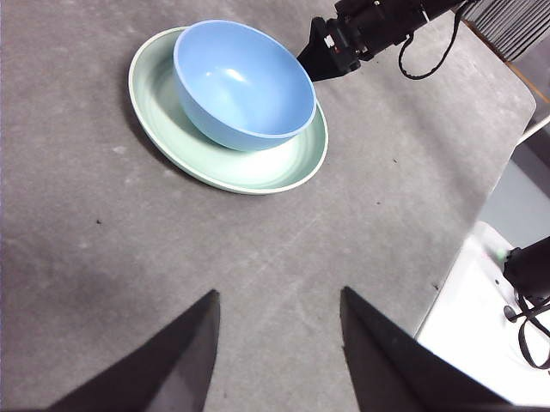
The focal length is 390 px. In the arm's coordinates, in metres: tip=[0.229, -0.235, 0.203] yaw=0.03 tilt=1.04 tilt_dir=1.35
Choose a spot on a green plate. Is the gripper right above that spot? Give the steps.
Green plate: pixel (278, 169)
Going straight down, the gripper lands at: (179, 401)
Gap right in the image ≈ 0.063 m
Gap up in the image ≈ 0.212 m
Image right, in the arm's axes = (cos(yaw), sin(yaw)) = (cos(0.03), sin(0.03)) = (1.000, 0.030)
Image up, in the arm's axes = (-sin(yaw), cos(yaw)) = (-0.030, 1.000)
Move = gap right × image right + gap up × image up = 0.063 × (1.000, 0.030) + 0.212 × (-0.030, 1.000) = (0.057, 0.214) m
New position = tip + move = (0.229, -0.235) + (0.057, 0.214) = (0.286, -0.021) m
Length of the move = √(0.057² + 0.214²) = 0.221 m
Lined up (within 0.02 m)? 0.221 ≥ 0.02, so no
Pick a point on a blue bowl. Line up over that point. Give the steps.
Blue bowl: pixel (247, 93)
Going straight down, the gripper lands at: (179, 401)
Gap right in the image ≈ 0.022 m
Gap up in the image ≈ 0.292 m
Image right, in the arm's axes = (cos(yaw), sin(yaw)) = (cos(0.03), sin(0.03)) = (1.000, 0.030)
Image up, in the arm's axes = (-sin(yaw), cos(yaw)) = (-0.030, 1.000)
Move = gap right × image right + gap up × image up = 0.022 × (1.000, 0.030) + 0.292 × (-0.030, 1.000) = (0.013, 0.293) m
New position = tip + move = (0.229, -0.235) + (0.013, 0.293) = (0.242, 0.058) m
Length of the move = √(0.013² + 0.293²) = 0.293 m
Already lined up (within 0.02 m)? 0.293 ≥ 0.02, so no
